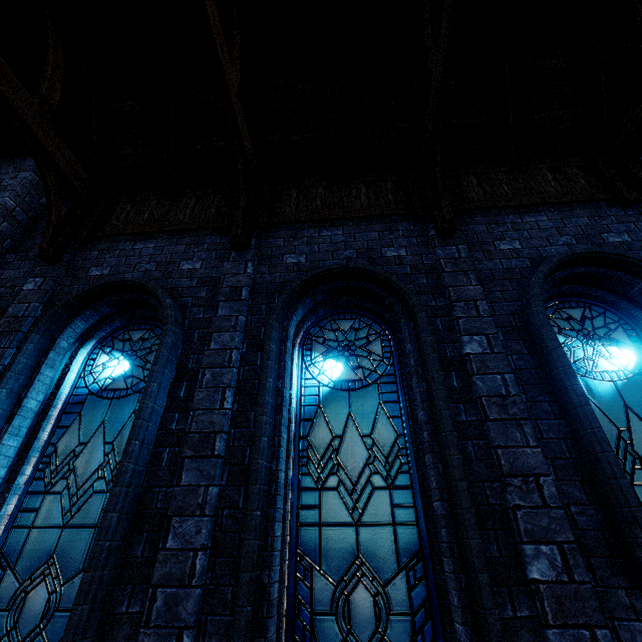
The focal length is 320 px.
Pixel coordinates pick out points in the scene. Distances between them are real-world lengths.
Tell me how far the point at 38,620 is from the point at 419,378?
4.19 metres

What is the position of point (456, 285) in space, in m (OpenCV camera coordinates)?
(1.72, -0.45, 4.07)

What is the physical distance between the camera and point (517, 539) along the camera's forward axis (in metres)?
2.61

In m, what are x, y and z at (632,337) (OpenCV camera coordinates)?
(3.84, 0.20, 3.96)

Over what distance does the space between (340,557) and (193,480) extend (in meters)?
1.54

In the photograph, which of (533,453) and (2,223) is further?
(2,223)

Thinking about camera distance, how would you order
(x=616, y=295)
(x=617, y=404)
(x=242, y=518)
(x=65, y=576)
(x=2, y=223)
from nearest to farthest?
(x=242, y=518) → (x=65, y=576) → (x=617, y=404) → (x=616, y=295) → (x=2, y=223)

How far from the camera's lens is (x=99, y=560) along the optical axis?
2.58m

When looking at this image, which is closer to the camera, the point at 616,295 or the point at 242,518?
the point at 242,518

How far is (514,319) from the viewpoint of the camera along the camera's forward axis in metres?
3.79

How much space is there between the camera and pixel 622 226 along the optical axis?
14.8 feet

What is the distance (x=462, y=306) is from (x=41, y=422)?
5.27 meters

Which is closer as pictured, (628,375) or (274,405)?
(274,405)

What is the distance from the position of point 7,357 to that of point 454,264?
5880 mm

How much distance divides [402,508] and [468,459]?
807 millimetres

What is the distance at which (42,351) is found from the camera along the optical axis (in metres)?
4.02

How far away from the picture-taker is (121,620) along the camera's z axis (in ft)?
8.34

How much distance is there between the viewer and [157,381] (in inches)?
137

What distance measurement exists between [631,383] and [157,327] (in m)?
6.01

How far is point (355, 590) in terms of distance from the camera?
2.83 meters

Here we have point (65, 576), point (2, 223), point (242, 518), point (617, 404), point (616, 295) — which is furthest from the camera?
point (2, 223)

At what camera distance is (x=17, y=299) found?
459 cm

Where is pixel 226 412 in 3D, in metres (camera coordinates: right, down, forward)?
(-1.00, 0.96, 3.37)
